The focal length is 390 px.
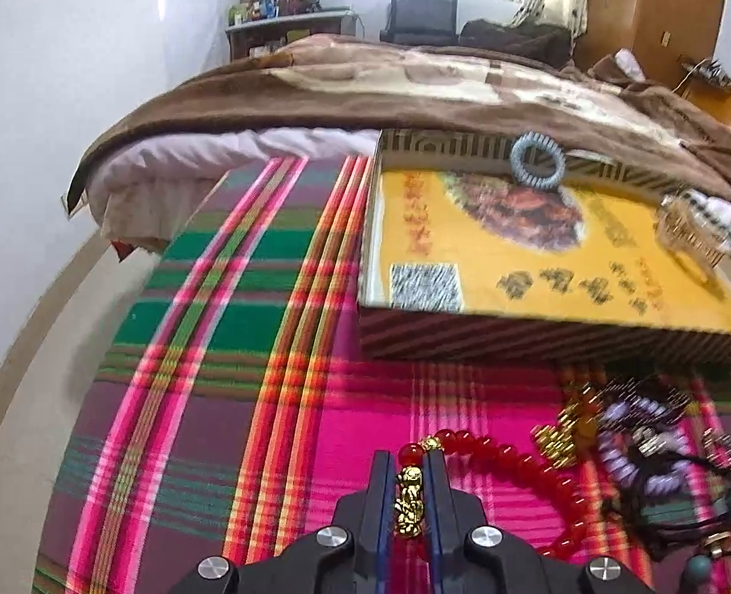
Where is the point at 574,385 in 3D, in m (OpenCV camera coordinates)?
(0.102, 0.041, 0.164)

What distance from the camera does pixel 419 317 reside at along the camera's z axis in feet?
0.514

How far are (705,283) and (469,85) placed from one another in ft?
2.736

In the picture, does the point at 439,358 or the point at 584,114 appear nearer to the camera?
the point at 439,358

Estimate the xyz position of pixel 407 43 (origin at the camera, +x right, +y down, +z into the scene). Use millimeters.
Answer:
(209, -1658, 2090)

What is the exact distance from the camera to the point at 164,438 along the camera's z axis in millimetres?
150

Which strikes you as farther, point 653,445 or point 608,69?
point 608,69

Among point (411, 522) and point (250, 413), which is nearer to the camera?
point (411, 522)

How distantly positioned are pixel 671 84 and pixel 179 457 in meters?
2.385

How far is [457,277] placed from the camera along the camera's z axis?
8.63 inches

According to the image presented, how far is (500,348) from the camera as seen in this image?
0.167m

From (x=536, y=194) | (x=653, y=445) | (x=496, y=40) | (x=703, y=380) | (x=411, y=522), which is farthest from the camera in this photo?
(x=496, y=40)

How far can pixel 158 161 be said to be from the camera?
0.517 meters

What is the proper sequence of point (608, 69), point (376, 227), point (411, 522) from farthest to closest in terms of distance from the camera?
point (608, 69) > point (376, 227) > point (411, 522)

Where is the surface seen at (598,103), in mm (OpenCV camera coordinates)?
(747, -700, 1014)

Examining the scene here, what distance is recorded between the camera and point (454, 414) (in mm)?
157

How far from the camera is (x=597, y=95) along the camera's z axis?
1144 mm

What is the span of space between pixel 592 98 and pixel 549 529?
1450 millimetres

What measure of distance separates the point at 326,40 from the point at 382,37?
0.869 meters

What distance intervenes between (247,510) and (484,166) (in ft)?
1.073

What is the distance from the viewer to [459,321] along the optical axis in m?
0.156

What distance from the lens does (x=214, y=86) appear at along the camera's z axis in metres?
0.641

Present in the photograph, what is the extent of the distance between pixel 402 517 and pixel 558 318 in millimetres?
104
